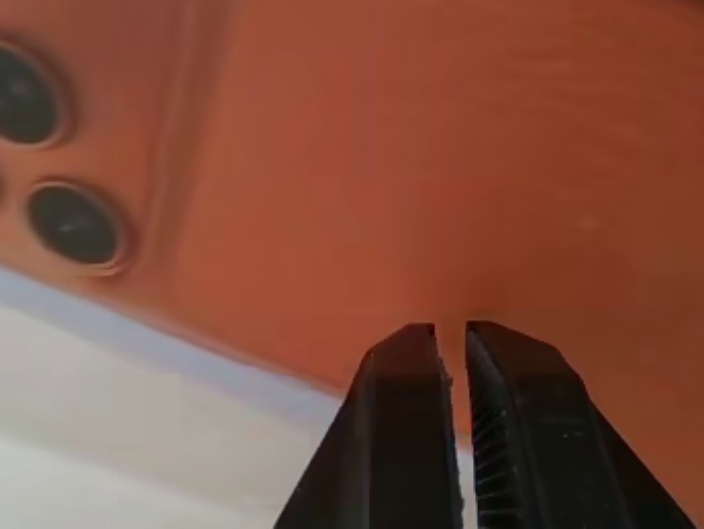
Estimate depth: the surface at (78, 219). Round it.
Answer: About 0.12 m.
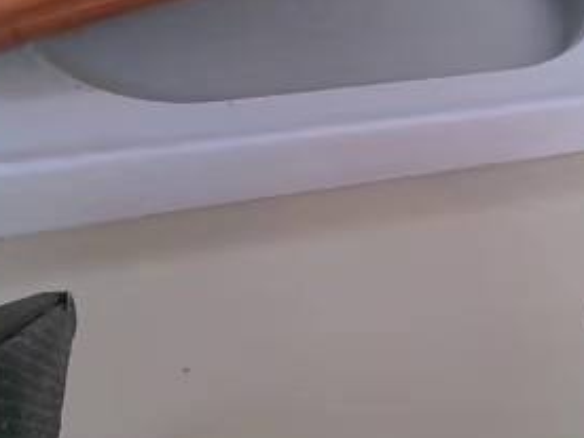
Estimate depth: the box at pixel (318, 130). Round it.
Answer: About 0.15 m.
